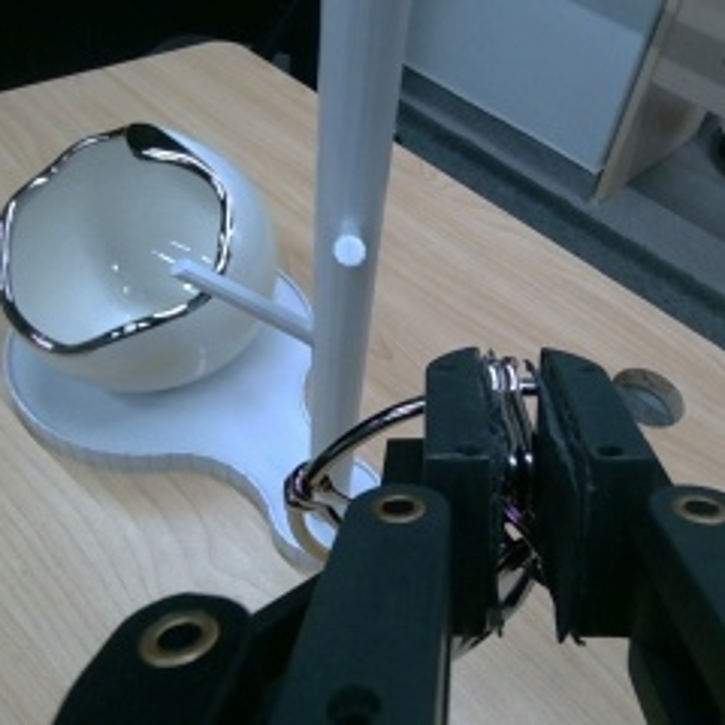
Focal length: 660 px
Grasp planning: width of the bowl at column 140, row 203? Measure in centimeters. 12.6
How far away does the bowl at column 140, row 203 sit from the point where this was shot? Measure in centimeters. 36.1
